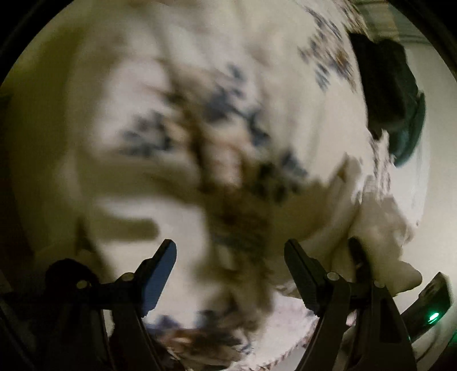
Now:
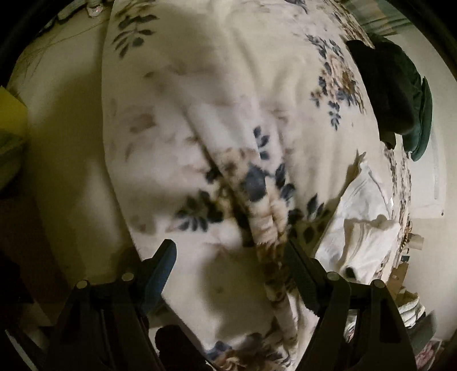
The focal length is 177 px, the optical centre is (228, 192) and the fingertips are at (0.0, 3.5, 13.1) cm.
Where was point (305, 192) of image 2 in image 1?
[281, 144]
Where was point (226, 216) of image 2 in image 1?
[183, 148]
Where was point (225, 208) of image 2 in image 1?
[183, 139]
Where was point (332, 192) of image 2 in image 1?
[312, 151]
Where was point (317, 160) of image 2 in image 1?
[298, 111]
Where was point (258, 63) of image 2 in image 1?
[249, 13]
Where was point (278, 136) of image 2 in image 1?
[257, 79]
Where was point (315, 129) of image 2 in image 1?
[299, 81]
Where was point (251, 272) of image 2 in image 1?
[204, 224]
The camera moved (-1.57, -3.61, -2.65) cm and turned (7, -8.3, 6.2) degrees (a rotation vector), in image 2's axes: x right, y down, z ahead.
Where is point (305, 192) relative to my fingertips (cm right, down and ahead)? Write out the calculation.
Match in image 1: (281, 144)
Lens distortion: too large to triangulate
Depth by eye ≈ 19.0 cm
Right of the camera ≈ 8.8 cm
Down from the camera ≈ 0.0 cm
Offset = (right, down, depth) - fingertips = (8.8, 0.0, 19.0) - (0.0, 3.5, 13.1) = (8.8, -3.5, 5.9) cm
If I closed now, would that point be between the fingertips? no
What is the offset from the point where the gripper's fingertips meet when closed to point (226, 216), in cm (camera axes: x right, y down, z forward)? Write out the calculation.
Match in image 1: (183, 148)
Lens distortion: small
Corrected for the turn = (183, 148) rotated by (-7, 8.3, -6.2) degrees = (207, 175)
Disparity in y = 175 - 216 = -41 px
Pixels from centre = 175 - 192 = -17 px
Depth = (focal length · move down - pixels from centre · move ahead) / disparity = (177 · (-3.61) - (-17) · (-2.65)) / (-41) = (-638.97 - 45.05) / (-41) = -684.02 / (-41) = 16.7 cm
Right of the camera = (x - centre x) · depth / focal length = (226 - 228) · 16.7 / 177 = -0.2 cm
Down from the camera = (y - centre y) · depth / focal length = (216 - 192) · 16.7 / 177 = 2.3 cm
Offset = (right, down, depth) - fingertips = (-0.2, 2.3, 16.7) - (0.0, 3.5, 13.1) = (-0.2, -1.2, 3.6) cm
If I closed now, would that point be between the fingertips? no
